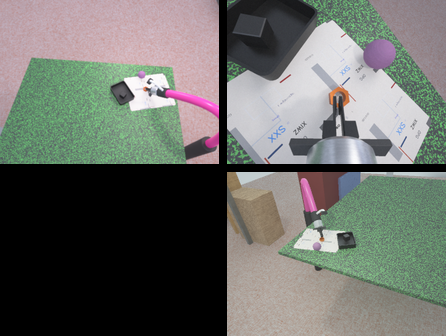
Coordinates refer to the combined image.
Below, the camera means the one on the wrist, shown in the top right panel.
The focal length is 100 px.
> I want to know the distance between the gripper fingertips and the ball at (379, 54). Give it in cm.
10.4 cm
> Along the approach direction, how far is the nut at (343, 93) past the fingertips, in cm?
2.0 cm
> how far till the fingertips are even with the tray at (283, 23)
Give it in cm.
10.9 cm
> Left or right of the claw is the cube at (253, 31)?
Left
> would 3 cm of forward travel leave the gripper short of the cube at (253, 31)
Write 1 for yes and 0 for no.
1
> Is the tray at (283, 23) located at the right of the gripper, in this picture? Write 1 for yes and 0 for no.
0
